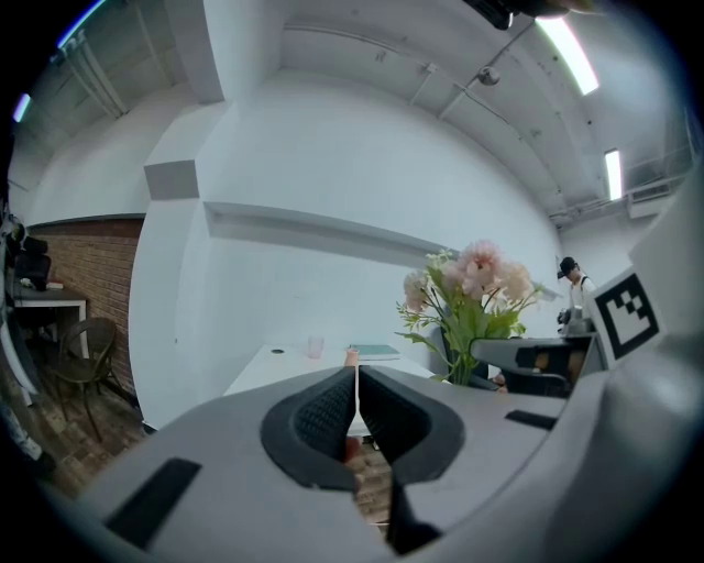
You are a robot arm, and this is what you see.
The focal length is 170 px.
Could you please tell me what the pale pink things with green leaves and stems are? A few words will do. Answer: A bunch of flowers
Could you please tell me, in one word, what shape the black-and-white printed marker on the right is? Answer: Square
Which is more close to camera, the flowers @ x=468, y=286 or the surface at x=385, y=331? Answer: the flowers @ x=468, y=286
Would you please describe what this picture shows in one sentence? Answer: A fisheye view from a gripper with black fingers shows a white-walled room with a white table, a bunch of pink flowers with green leaves, a chair by a brick wall, and a person in a black cap in the background.
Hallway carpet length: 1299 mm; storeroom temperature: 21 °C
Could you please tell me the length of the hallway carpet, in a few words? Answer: 1299 mm
